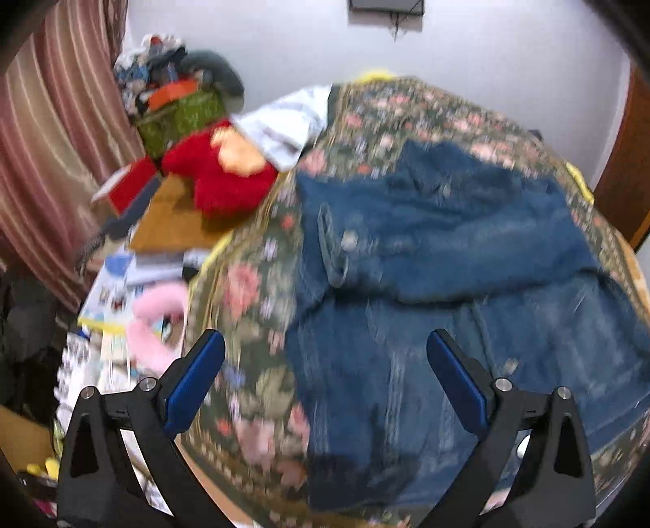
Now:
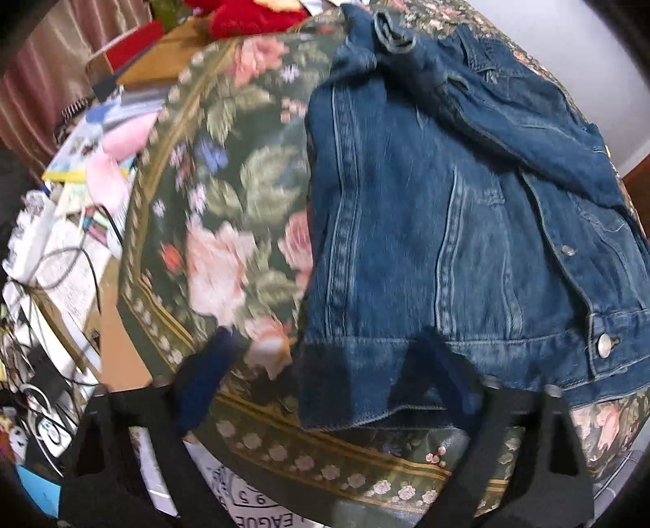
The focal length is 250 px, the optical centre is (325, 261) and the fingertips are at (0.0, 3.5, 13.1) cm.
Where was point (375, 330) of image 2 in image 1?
[345, 466]
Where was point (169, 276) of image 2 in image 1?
[224, 437]
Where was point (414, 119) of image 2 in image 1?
[362, 316]
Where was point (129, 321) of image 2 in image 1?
[196, 456]
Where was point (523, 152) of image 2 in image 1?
[468, 290]
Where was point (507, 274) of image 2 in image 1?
[446, 410]
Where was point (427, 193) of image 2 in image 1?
[371, 381]
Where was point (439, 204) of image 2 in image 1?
[382, 383]
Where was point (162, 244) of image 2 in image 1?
[216, 419]
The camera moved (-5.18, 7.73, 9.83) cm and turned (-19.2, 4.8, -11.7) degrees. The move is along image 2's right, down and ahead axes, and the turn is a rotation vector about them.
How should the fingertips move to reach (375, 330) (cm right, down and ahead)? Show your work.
Match in image 1: (345, 466)
Lens distortion: too large to triangulate
Depth by eye ≈ 10.7 cm
Right of the camera = (x − centre x) × depth / focal length = (375 − 325) × 10.7 / 250 = 2.1 cm
Down from the camera = (y − centre y) × depth / focal length = (330 − 261) × 10.7 / 250 = 3.0 cm
From the fingertips = (right, down, depth) − fingertips = (2.1, 3.0, 10.7) − (0.0, 3.5, 13.1) = (2.1, -0.5, -2.4) cm
Is that point where the fingertips would close? maybe
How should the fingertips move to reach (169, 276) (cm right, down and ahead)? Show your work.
Match in image 1: (224, 437)
Lens distortion: too large to triangulate
Depth by eye ≈ 13.7 cm
Right of the camera ≈ -9.9 cm
Down from the camera ≈ 0.9 cm
From the fingertips = (right, down, depth) − fingertips = (-9.9, 0.9, 13.7) − (0.0, 3.5, 13.1) = (-9.9, -2.6, 0.6) cm
Is that point where the fingertips would close? no
